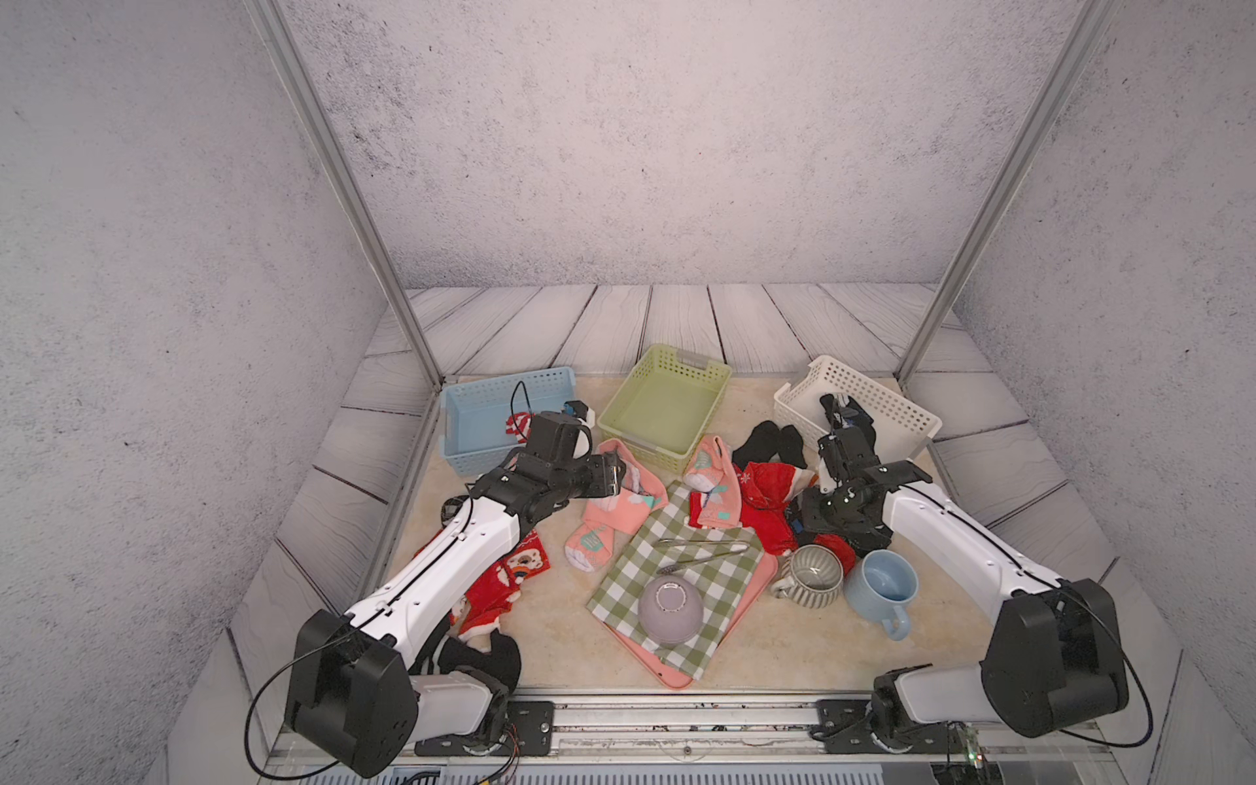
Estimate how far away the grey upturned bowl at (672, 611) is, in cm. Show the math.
Opposite edges: (647, 587), (696, 635)
Actual size ~ 11.0 cm
Size in the image = sqrt((696 - 647)**2 + (635 - 587)**2) = 69 px
Focal length ~ 490 px
Depth = focal length * actual size / size in the image = 490 * 11.0 / 69 = 78.1 cm
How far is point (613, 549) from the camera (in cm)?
93.2
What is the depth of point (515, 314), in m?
1.146
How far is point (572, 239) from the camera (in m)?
1.004
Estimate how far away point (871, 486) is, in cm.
61.5
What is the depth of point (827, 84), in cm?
79.6
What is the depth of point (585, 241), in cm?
100.7
